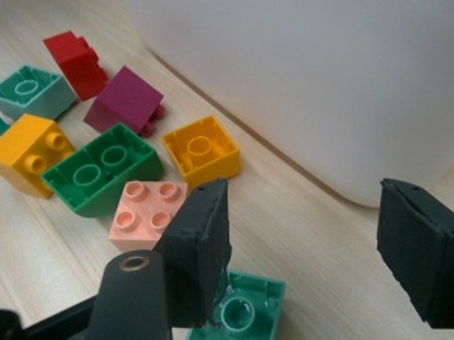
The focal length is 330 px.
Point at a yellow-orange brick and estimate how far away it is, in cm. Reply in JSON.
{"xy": [27, 151], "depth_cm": 16.0}
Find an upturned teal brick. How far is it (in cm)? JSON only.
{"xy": [239, 313], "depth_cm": 13.3}
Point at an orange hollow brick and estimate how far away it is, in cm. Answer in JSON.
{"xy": [201, 148], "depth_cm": 18.1}
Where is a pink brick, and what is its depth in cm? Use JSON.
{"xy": [147, 212], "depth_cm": 15.3}
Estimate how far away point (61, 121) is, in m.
0.213
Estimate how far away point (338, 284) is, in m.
0.154
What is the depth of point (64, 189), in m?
0.163
